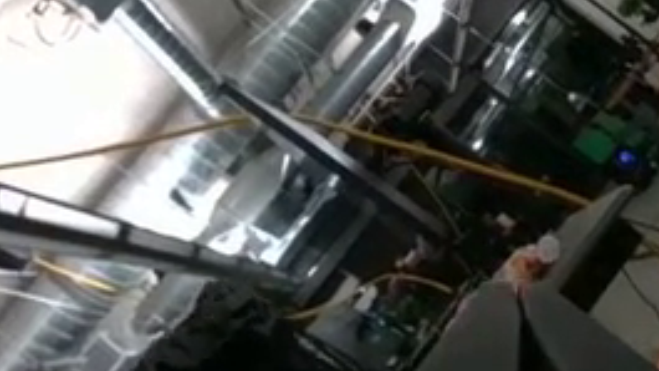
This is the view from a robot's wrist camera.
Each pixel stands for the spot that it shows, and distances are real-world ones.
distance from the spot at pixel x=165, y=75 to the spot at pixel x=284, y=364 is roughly 372 cm
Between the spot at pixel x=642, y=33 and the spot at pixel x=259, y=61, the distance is 224 cm.
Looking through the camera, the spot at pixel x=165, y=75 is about 426 cm away.
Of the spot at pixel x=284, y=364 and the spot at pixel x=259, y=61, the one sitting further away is the spot at pixel x=259, y=61.
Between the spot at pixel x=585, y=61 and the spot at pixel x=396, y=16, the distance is 120 cm.
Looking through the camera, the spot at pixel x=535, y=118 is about 485 cm away.
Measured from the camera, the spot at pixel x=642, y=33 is 455 cm away.
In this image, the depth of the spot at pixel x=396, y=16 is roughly 495 cm.
